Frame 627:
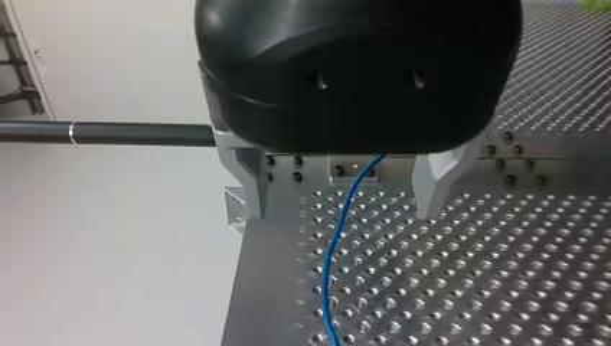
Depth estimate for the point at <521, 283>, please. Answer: 328 millimetres
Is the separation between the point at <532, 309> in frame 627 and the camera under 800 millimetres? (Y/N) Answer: Y
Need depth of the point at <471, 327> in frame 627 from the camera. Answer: 293 millimetres
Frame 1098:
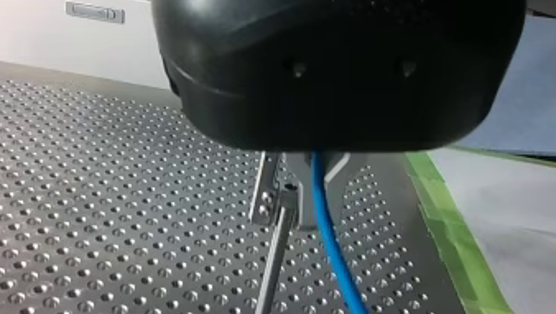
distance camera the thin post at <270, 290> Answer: 245 millimetres
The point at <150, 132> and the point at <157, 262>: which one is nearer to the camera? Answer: The point at <157, 262>
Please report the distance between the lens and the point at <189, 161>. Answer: 496 millimetres
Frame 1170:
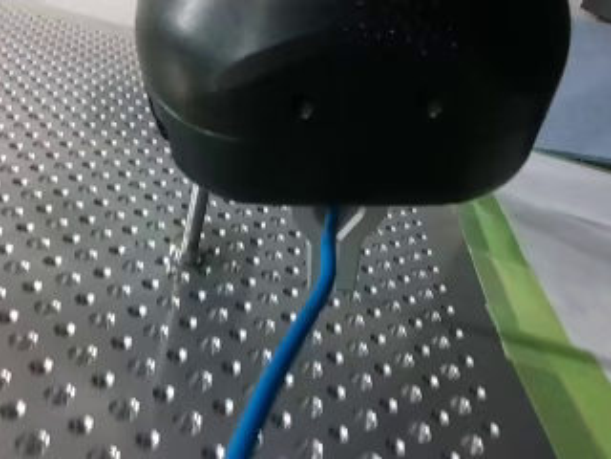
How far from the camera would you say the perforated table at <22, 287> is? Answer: 215 millimetres
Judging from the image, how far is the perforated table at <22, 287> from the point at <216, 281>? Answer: 78 millimetres
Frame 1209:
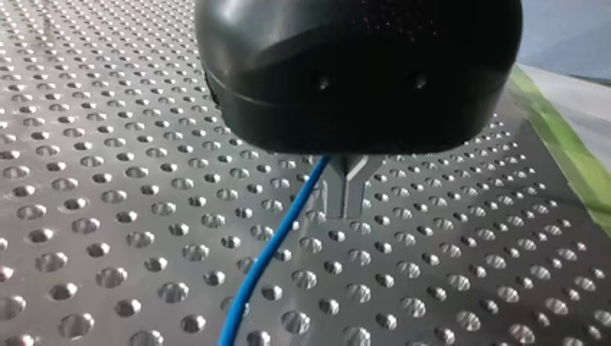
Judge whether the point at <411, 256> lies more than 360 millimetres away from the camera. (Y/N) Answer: N
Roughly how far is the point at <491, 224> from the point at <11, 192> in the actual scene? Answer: 208 millimetres
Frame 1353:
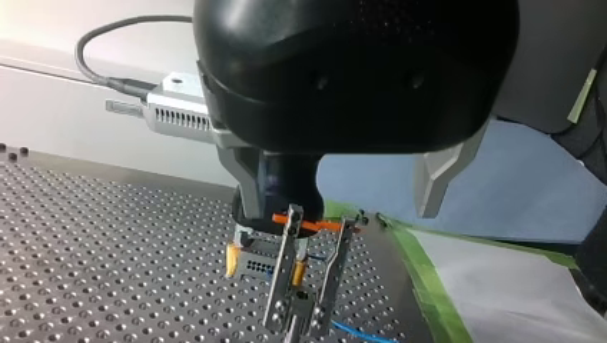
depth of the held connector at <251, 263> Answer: 350 millimetres
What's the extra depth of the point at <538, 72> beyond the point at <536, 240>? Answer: 373 millimetres
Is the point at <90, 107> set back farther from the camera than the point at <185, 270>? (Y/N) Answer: Y
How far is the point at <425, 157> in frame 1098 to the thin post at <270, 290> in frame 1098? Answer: 436 millimetres
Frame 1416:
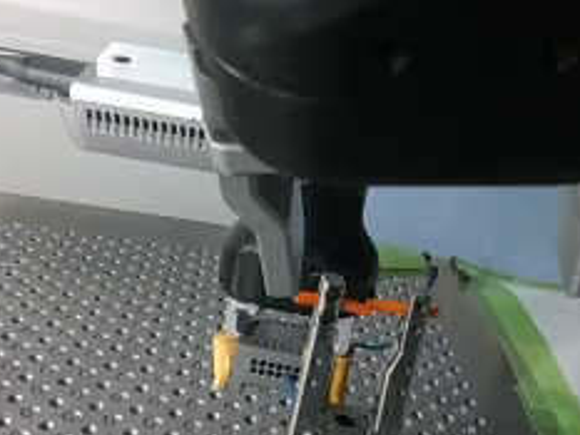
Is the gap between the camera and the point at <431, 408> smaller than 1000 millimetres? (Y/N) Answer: Y
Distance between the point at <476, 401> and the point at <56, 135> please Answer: 820 millimetres
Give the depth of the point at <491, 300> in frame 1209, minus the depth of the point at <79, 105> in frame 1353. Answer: -881 millimetres
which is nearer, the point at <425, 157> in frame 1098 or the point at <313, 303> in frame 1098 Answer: The point at <313, 303> in frame 1098
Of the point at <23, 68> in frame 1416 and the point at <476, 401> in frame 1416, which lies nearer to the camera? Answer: The point at <23, 68> in frame 1416
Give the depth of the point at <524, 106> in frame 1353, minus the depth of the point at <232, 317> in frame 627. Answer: 857 millimetres
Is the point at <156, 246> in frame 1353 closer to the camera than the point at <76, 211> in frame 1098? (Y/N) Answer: N
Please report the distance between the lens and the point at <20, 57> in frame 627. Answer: 1678 millimetres
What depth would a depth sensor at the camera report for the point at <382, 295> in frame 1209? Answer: 159 millimetres
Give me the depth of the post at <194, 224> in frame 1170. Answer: 257 millimetres
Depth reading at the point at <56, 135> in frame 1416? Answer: 1120 millimetres
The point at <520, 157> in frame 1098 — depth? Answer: 723 millimetres
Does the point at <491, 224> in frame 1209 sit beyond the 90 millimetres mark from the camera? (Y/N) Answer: Y
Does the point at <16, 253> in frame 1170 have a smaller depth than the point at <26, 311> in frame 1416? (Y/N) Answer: Y
